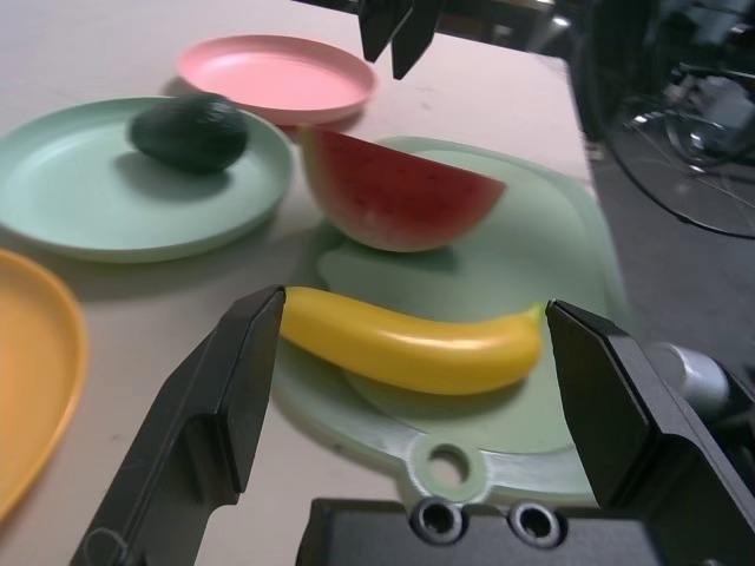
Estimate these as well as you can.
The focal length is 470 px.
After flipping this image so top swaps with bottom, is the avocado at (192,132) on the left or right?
left
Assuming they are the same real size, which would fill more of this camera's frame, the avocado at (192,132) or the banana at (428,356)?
the banana
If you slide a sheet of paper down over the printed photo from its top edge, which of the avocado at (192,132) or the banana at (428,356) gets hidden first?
the avocado
